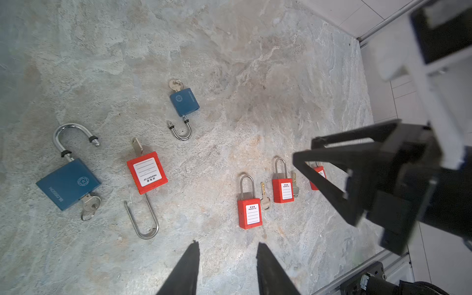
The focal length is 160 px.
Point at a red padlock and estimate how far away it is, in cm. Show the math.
Location: (249, 213)
Opposite edges: (237, 203), (260, 200)
Span in the image = √((260 - 237)² + (203 - 200)²) = 23 px
Actual span ≈ 4.2 cm
Depth = focal length × actual span / span in the image = 160 × 4.2 / 23 = 29.2 cm
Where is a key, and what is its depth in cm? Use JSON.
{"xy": [295, 188], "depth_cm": 37.0}
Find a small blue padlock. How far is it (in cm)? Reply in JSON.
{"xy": [182, 98], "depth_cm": 27.1}
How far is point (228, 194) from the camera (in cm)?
29.9
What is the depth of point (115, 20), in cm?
25.4
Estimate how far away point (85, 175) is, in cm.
19.9
